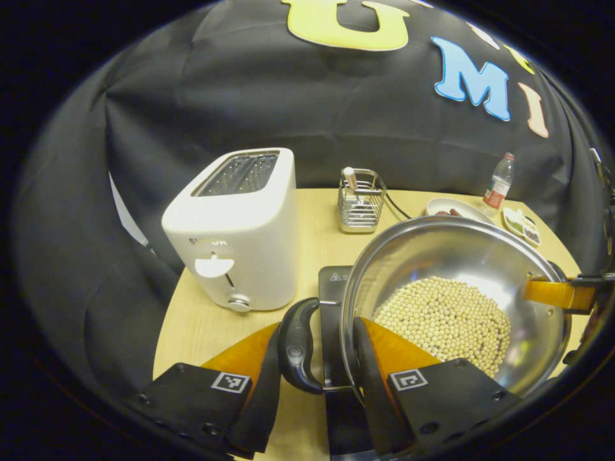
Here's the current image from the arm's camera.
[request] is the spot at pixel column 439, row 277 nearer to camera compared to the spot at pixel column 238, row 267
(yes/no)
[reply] no
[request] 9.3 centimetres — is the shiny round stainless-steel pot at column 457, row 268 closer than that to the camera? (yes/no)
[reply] no
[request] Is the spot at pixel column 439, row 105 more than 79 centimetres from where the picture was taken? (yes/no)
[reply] no
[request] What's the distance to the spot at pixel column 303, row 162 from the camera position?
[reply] 49 centimetres
